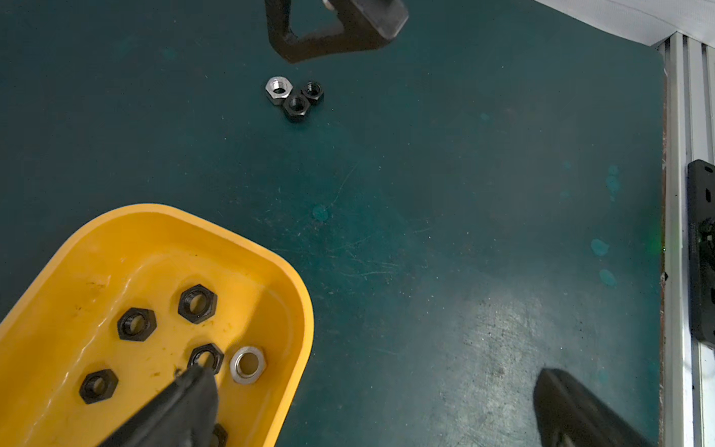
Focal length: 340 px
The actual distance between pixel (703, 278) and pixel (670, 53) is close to 310 mm.
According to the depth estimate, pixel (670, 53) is 436 mm from the camera.
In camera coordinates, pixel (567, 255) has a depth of 324 mm.
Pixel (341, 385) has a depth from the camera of 272 mm.
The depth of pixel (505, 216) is 328 mm.
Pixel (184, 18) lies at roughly 350 mm from the camera.
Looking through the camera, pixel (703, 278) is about 323 mm away.
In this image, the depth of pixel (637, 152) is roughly 368 mm.
